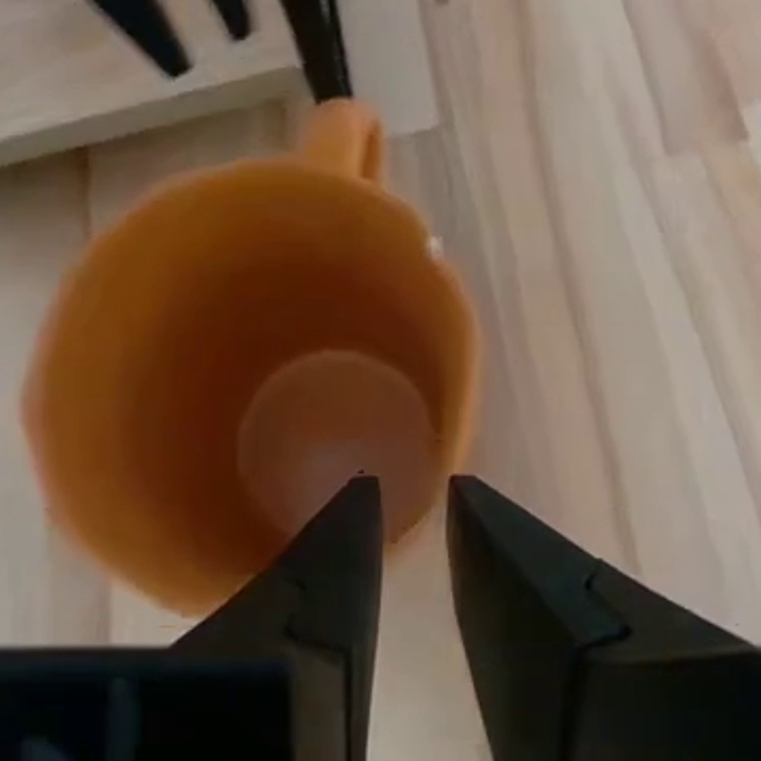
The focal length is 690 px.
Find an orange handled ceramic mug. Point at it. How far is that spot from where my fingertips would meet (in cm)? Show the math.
Where the fingertips would meet: at (424, 502), depth ≈ 10.9 cm
Orange handled ceramic mug: at (252, 370), depth ≈ 21.2 cm
Forward = object depth - fingertip depth = 21.2 - 10.9 = 10.3 cm
Right of the fingertips ≈ -4.3 cm
Down from the fingertips ≈ -2.3 cm
Total distance = sqrt(forward^2 + right^2 + down^2) = sqrt(10.3^2 + (-4.3)^2 + (-2.3)^2) = 11.4 cm
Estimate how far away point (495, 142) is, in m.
0.237
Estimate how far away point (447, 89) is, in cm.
24.6
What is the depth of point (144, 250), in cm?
14.5
